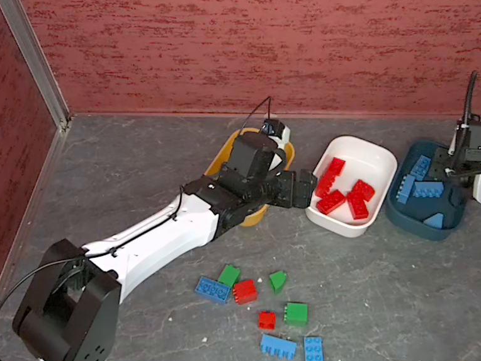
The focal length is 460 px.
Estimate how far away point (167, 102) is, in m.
1.245
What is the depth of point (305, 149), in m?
1.171
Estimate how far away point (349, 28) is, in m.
1.046
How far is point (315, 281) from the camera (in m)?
0.943
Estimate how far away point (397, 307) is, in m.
0.911
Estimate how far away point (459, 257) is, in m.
0.981
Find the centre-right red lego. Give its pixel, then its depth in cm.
(330, 203), 104.4 cm
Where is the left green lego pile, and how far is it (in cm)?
(228, 274), 92.2 cm
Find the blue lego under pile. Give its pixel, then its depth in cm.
(217, 293), 91.0 cm
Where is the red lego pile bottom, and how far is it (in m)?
(245, 292), 0.918 m
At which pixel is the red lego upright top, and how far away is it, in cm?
(362, 193), 106.0 cm
